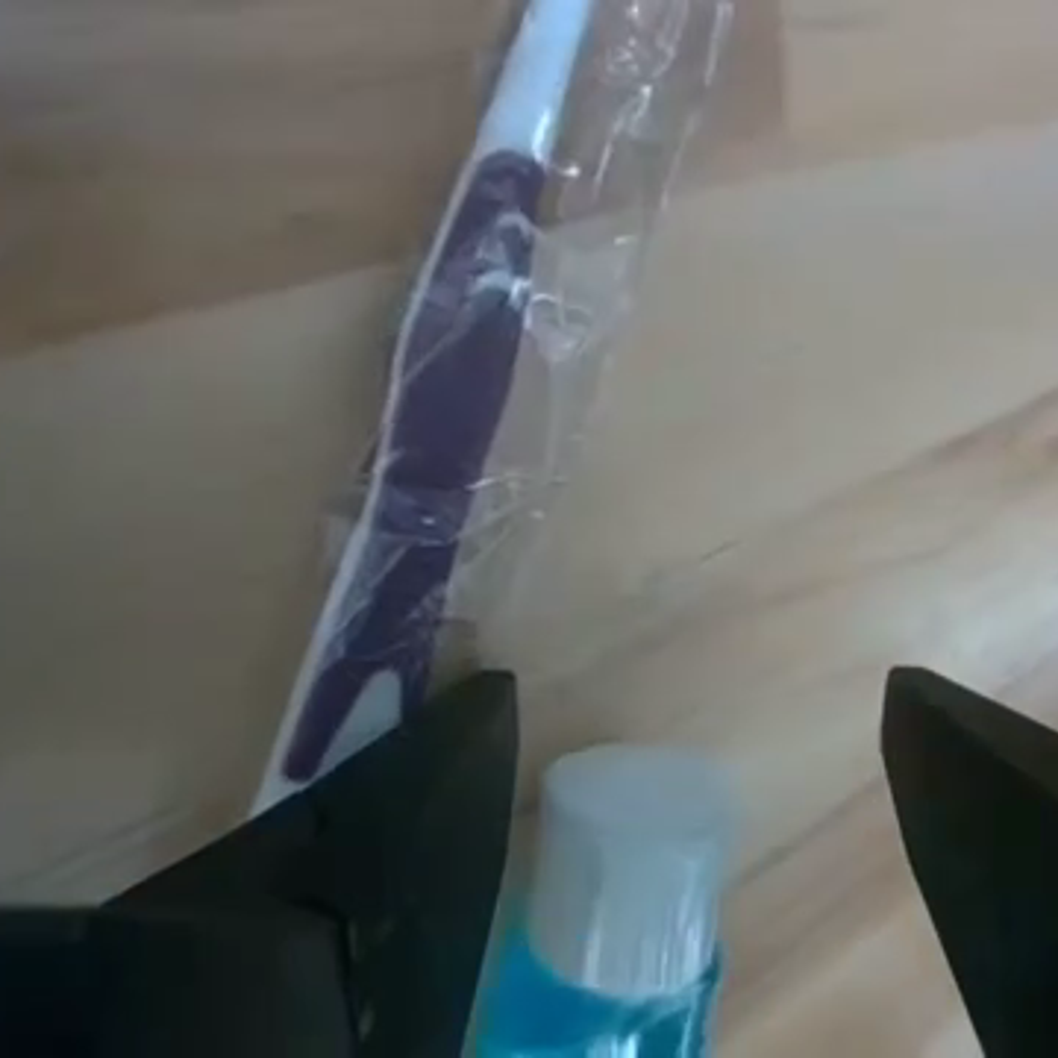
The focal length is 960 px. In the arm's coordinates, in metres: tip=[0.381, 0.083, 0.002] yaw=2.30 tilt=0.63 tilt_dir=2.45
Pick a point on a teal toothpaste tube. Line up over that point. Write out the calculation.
Teal toothpaste tube: at (624, 894)
Spot straight below the gripper: (655, 674)
Gap right in the image ≈ -0.016 m
Gap up in the image ≈ -0.016 m
Image right, in the arm's axes = (cos(yaw), sin(yaw)) = (cos(2.30), sin(2.30)) = (-0.666, 0.746)
Image up, in the arm's axes = (-sin(yaw), cos(yaw)) = (-0.746, -0.666)
Move = gap right × image right + gap up × image up = -0.016 × (-0.666, 0.746) + (-0.016) × (-0.746, -0.666) = (0.023, -0.001) m
Target = tip + move = (0.381, 0.083) + (0.023, -0.001) = (0.404, 0.082) m
Length of the move = √(0.023² + (-0.001)²) = 0.023 m
Lined up already (within 0.02 m)? 0.023 ≥ 0.02, so no
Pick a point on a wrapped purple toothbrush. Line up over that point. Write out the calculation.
Wrapped purple toothbrush: at (418, 512)
Spot straight below the gripper: (655, 674)
Gap right in the image ≈ -0.030 m
Gap up in the image ≈ 0.024 m
Image right, in the arm's axes = (cos(yaw), sin(yaw)) = (cos(2.30), sin(2.30)) = (-0.666, 0.746)
Image up, in the arm's axes = (-sin(yaw), cos(yaw)) = (-0.746, -0.666)
Move = gap right × image right + gap up × image up = -0.030 × (-0.666, 0.746) + 0.024 × (-0.746, -0.666) = (0.002, -0.038) m
Target = tip + move = (0.381, 0.083) + (0.002, -0.038) = (0.383, 0.045) m
Length of the move = √(0.002² + (-0.038)²) = 0.038 m
Lined up already (within 0.02 m)? 0.038 ≥ 0.02, so no
